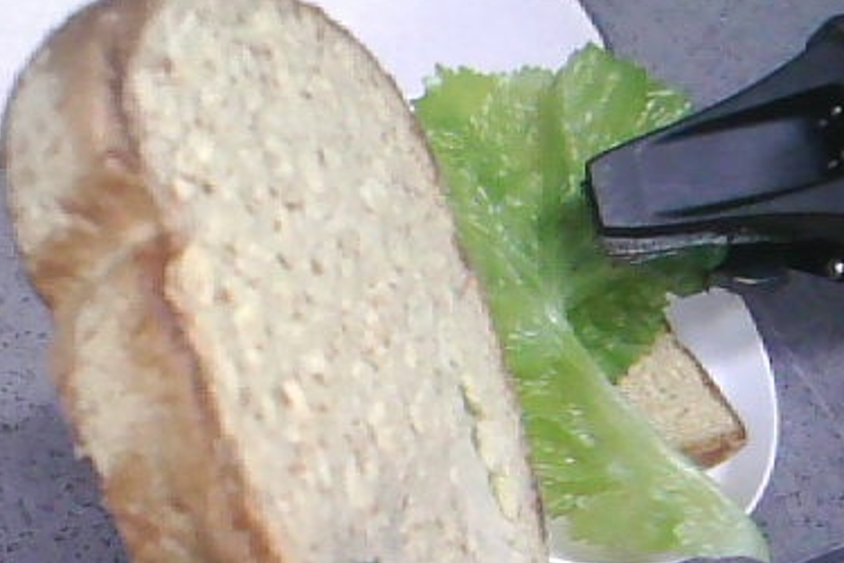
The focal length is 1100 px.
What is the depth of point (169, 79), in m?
0.12
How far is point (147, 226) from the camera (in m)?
0.11
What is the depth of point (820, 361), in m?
0.44
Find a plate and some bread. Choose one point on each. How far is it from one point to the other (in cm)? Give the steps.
Plate: pixel (714, 323), depth ≈ 40.5 cm
Bread: pixel (669, 386), depth ≈ 37.4 cm
Gap in the image plane ≈ 3.6 cm
Depth gap = 40.5 − 37.4 = 3.1 cm
Distance = √(gap in the image plane² + depth gap²) = √(3.6² + 3.1²) = 4.8 cm
